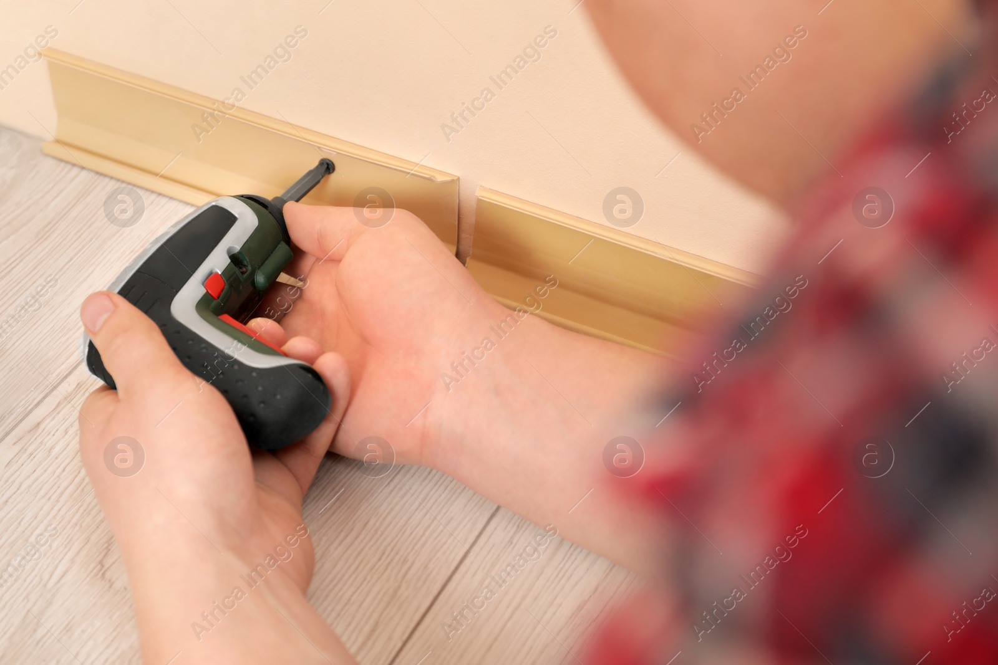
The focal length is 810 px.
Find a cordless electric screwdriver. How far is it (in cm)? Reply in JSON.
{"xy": [221, 306], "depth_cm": 42.7}
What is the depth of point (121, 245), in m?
0.514
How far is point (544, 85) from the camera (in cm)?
41.0
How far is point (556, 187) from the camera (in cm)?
45.9
